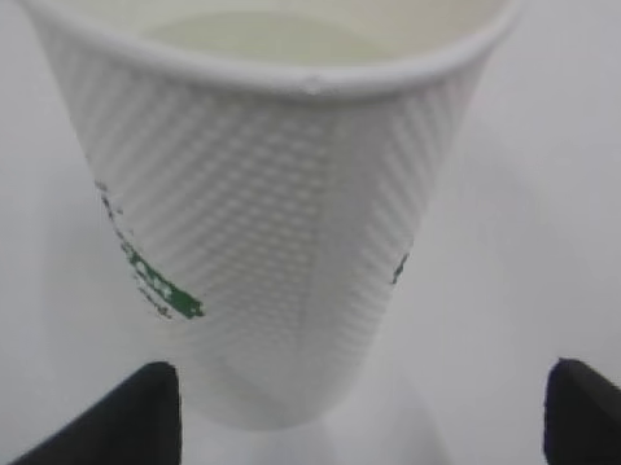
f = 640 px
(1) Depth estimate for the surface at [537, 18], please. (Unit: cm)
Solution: approx. 34.0 cm
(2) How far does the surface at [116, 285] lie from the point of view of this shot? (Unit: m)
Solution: approx. 0.194 m
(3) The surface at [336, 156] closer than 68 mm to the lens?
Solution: no
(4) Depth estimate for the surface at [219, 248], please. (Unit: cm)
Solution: approx. 10.2 cm
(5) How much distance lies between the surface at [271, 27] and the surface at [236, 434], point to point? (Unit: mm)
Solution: approx. 100 mm
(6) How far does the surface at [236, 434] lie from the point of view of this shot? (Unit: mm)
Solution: approx. 162 mm
